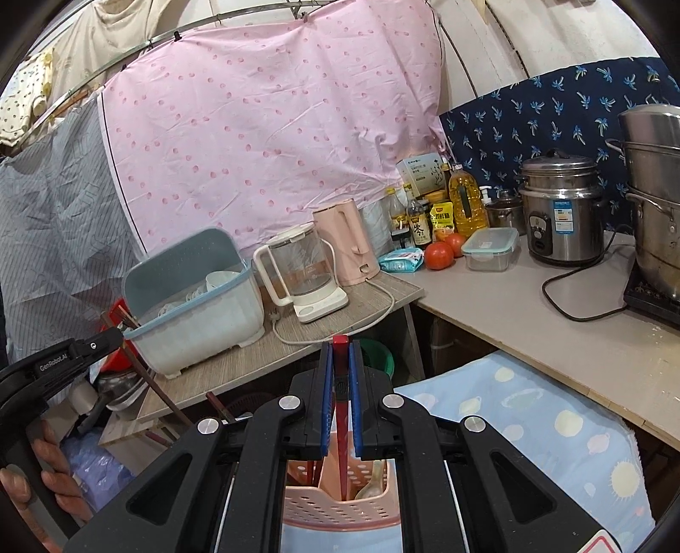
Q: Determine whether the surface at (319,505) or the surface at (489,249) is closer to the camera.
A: The surface at (319,505).
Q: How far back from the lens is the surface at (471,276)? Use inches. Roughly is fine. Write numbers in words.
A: Twenty-five inches.
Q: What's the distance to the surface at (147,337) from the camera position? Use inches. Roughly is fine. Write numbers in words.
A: Twenty inches.
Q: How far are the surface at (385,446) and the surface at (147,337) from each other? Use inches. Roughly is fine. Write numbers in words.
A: Twenty-seven inches.
